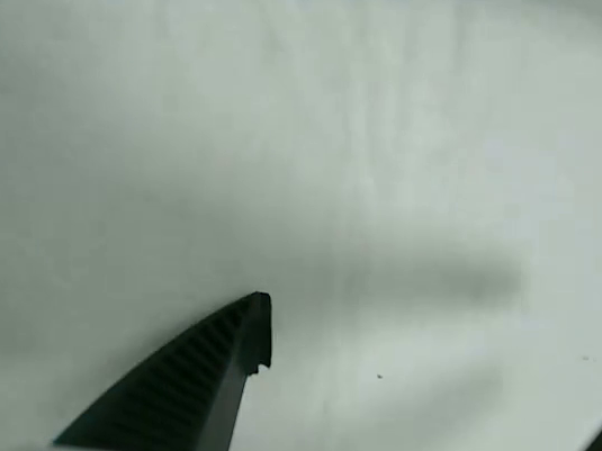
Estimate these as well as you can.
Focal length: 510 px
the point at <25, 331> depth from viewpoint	4.5 in
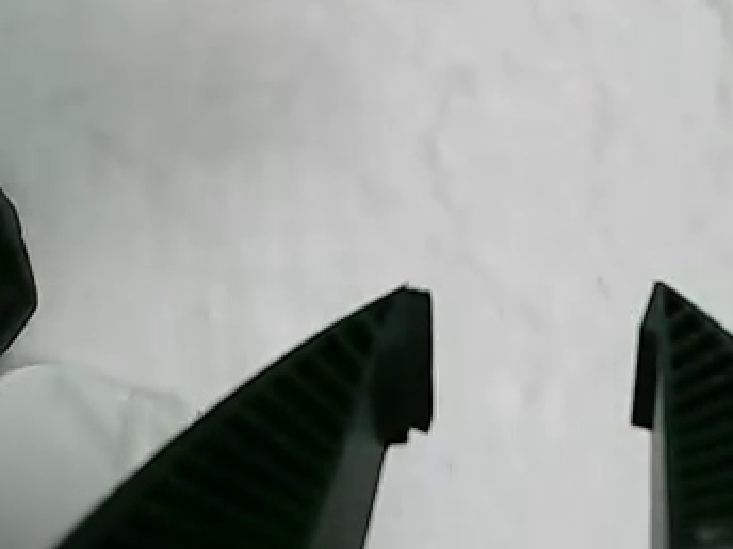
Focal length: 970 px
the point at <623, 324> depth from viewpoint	8.0 in
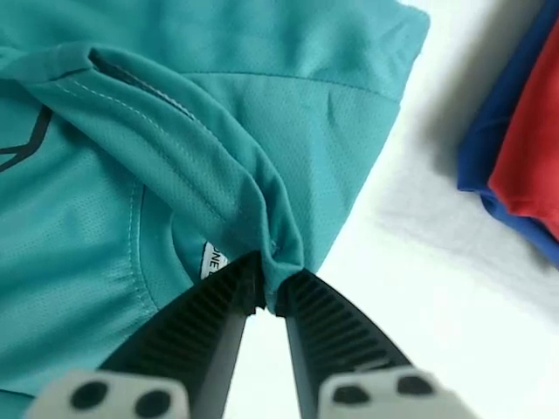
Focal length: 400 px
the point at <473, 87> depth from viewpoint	6.7 in
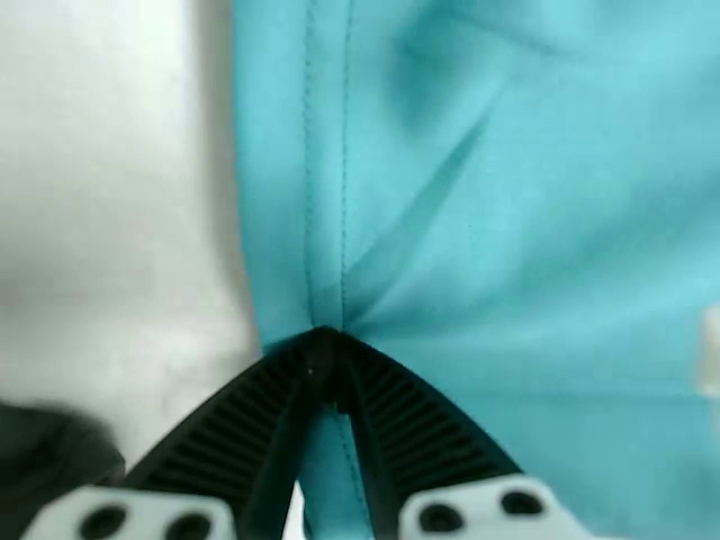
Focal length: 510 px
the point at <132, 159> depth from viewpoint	4.5 in
